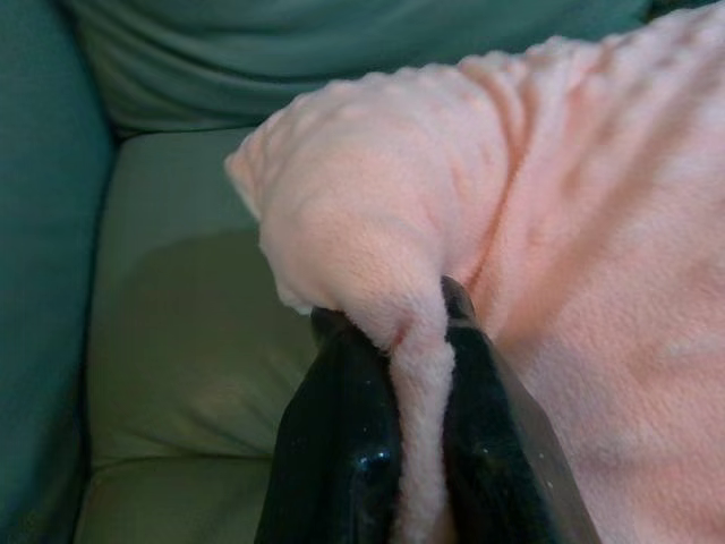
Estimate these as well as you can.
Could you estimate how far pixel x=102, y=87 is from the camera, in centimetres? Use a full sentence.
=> Relative to the camera, pixel x=102, y=87 sits at a depth of 37.3 cm.
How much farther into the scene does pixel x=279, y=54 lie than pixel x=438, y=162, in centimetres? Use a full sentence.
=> The extra depth of pixel x=279, y=54 over pixel x=438, y=162 is 23.4 cm.
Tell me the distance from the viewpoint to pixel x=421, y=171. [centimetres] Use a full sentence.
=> The range from the camera to pixel x=421, y=171 is 9.4 cm.
